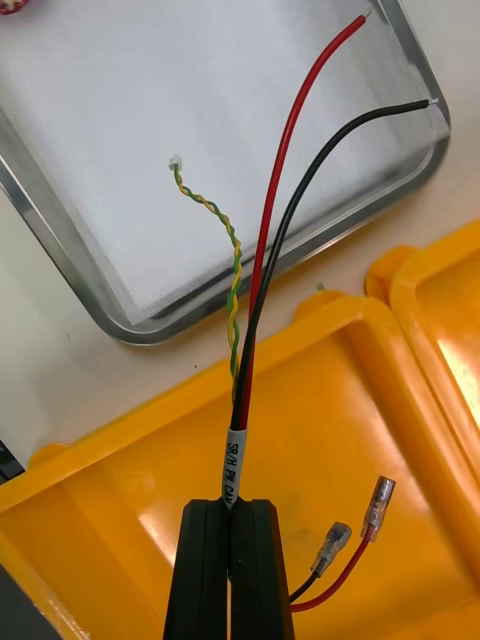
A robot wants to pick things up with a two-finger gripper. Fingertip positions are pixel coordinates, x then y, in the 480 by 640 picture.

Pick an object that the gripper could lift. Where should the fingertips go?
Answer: [[360, 489], [392, 465]]

